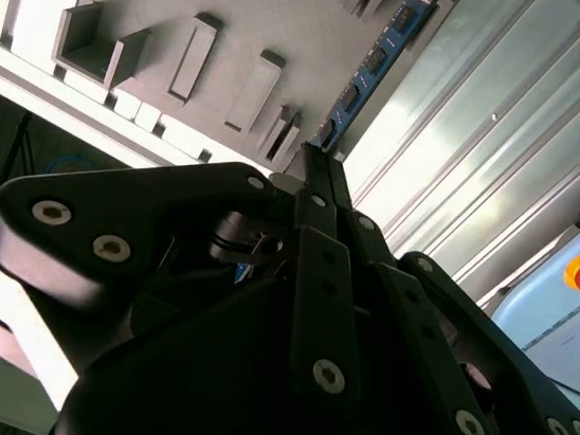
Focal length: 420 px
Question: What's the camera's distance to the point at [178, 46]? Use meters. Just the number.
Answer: 0.276

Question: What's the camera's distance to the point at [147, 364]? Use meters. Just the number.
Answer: 0.063

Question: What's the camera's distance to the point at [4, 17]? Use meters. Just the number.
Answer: 0.280

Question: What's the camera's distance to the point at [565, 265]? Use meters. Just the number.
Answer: 0.309

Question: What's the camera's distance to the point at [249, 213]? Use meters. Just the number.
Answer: 0.111

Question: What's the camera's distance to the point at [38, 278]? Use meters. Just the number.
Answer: 0.070

